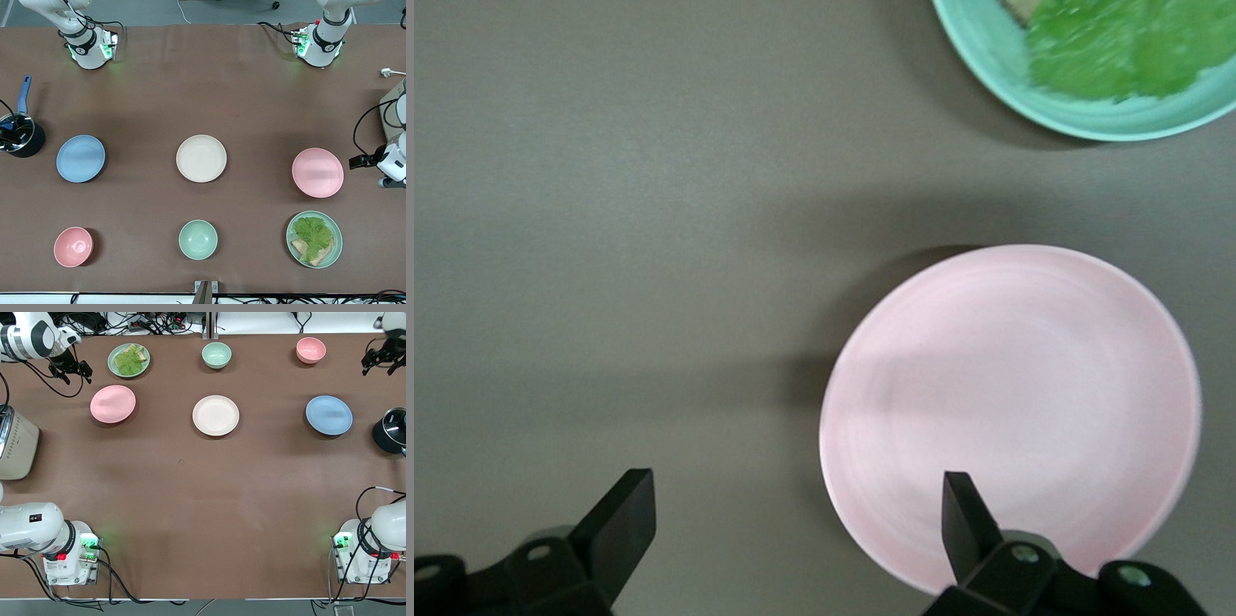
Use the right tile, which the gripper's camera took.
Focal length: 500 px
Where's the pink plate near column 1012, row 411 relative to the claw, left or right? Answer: right
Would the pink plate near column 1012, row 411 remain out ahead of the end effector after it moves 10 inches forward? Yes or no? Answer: no
